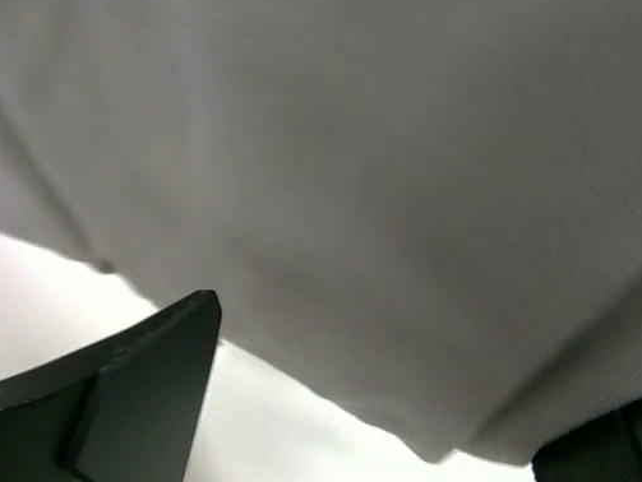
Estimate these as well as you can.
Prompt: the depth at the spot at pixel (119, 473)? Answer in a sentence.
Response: The distance between the lens and the spot at pixel (119, 473) is 9.3 centimeters.

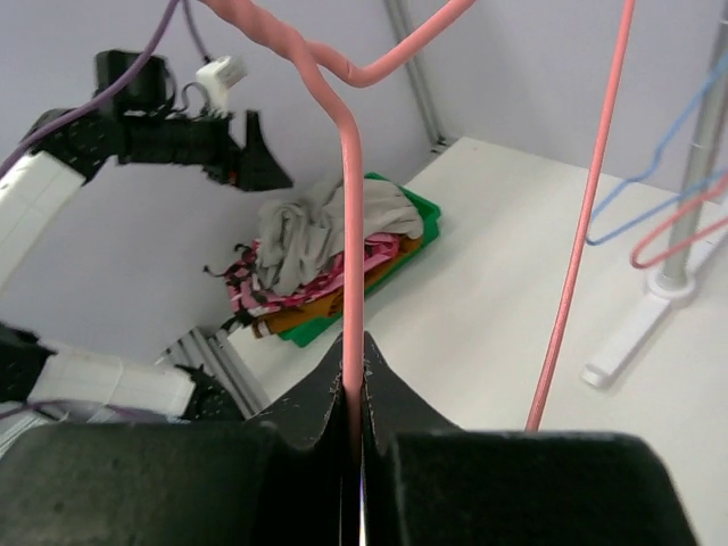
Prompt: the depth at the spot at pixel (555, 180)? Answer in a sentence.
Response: The distance between the lens and the spot at pixel (555, 180) is 83.2 centimeters.

